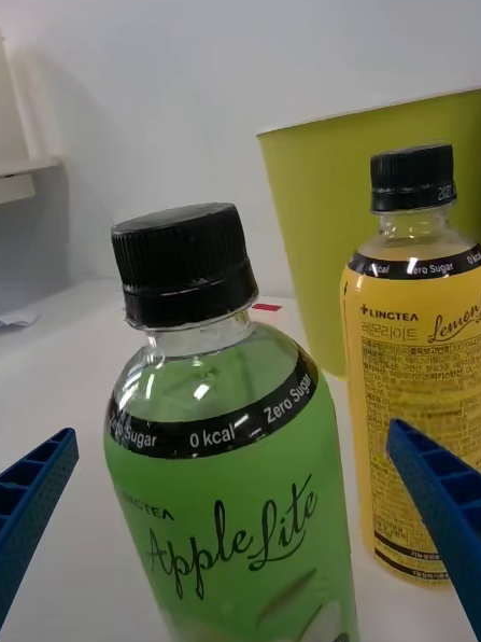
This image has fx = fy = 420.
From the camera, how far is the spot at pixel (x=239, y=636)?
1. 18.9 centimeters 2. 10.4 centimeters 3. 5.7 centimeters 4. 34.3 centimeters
2
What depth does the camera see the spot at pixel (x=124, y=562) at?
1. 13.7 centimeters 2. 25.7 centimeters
2
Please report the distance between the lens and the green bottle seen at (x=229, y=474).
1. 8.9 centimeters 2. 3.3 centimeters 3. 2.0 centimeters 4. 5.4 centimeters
1
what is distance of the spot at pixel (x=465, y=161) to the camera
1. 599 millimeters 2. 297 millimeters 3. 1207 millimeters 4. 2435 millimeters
2
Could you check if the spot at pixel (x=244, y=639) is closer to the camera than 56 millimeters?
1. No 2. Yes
1
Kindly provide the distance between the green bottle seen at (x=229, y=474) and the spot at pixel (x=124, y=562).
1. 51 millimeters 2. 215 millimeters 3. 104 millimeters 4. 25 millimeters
2
